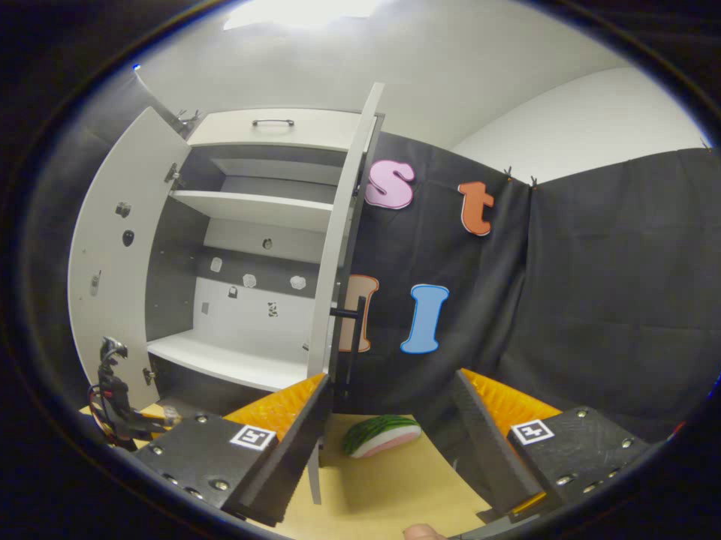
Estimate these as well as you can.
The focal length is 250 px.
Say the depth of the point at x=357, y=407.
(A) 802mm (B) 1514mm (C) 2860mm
(A)
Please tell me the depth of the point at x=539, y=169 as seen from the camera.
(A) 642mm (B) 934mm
(B)
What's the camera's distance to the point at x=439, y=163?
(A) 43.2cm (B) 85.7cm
(B)
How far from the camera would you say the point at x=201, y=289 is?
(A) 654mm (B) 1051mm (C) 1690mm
(A)
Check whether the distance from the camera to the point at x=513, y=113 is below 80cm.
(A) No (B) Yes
(A)
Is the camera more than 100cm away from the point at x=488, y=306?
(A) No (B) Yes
(A)
